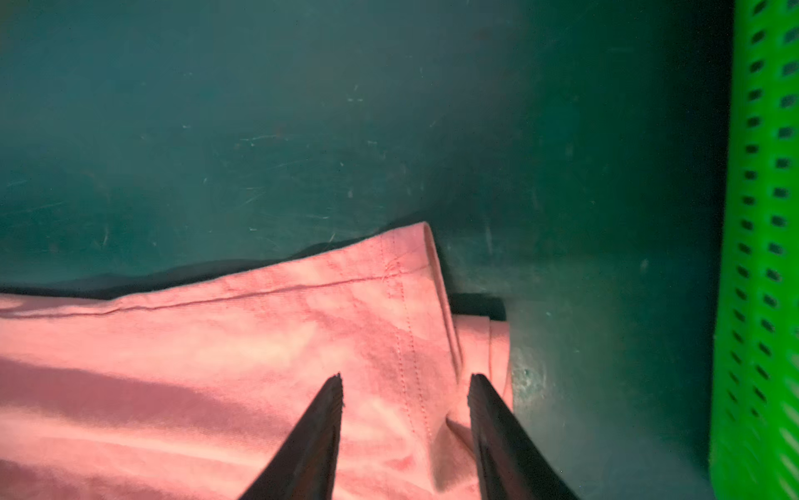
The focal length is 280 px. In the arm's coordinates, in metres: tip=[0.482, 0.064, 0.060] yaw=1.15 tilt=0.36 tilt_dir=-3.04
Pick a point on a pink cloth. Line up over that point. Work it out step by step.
Pink cloth: pixel (159, 389)
Where the gripper would land: (409, 345)
Gap right in the picture ≈ -0.145 m
Gap up in the picture ≈ -0.042 m
Picture right, in the arm's axes = (cos(yaw), sin(yaw)) = (cos(1.15), sin(1.15)) = (0.408, 0.913)
Picture up, in the arm's axes = (-sin(yaw), cos(yaw)) = (-0.913, 0.408)
Move = gap right · picture right + gap up · picture up = -0.145 · (0.408, 0.913) + (-0.042) · (-0.913, 0.408) = (-0.021, -0.150) m
Target = tip + move = (0.482, 0.064) + (-0.021, -0.150) = (0.461, -0.086) m
Length of the move = √((-0.021)² + (-0.150)²) = 0.151 m
Already lined up (within 0.02 m)? 0.151 ≥ 0.02, so no
